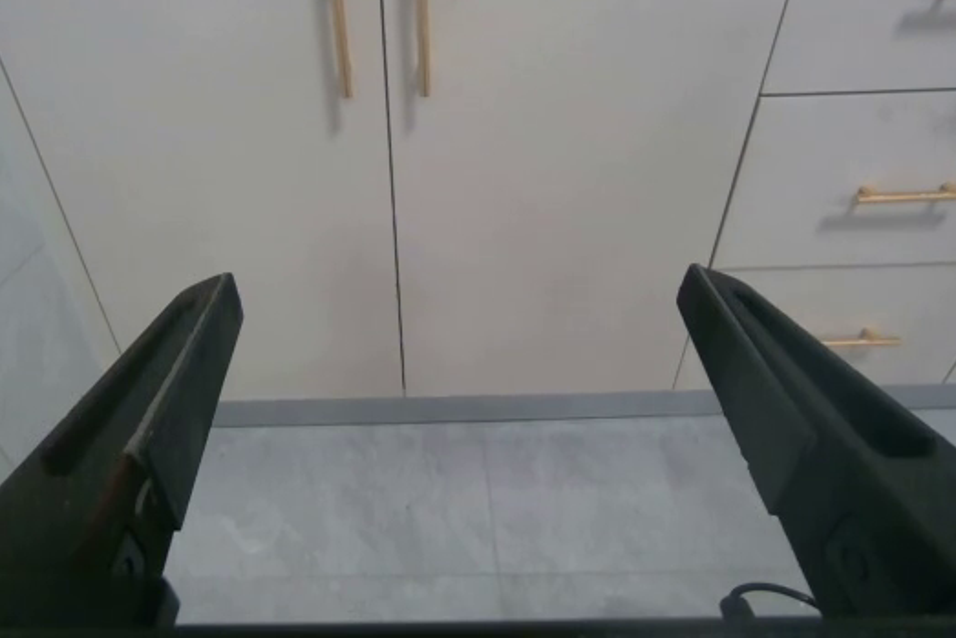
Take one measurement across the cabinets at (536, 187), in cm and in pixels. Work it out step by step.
Actual size ≈ 40.2 cm
Opposite edges: (395, 187), (730, 187)
Size in pixels = 730 - 395 = 335 px
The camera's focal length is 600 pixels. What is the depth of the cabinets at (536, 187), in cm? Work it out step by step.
Depth = focal length × actual size / size in pixels = 600 × 40.2 / 335 = 72.0 cm
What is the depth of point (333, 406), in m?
0.999
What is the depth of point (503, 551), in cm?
84.3
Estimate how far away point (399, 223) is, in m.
0.741
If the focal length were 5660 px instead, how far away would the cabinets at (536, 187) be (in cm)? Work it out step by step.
Depth = focal length × actual size / size in pixels = 5660 × 40.2 / 335 = 679.2 cm
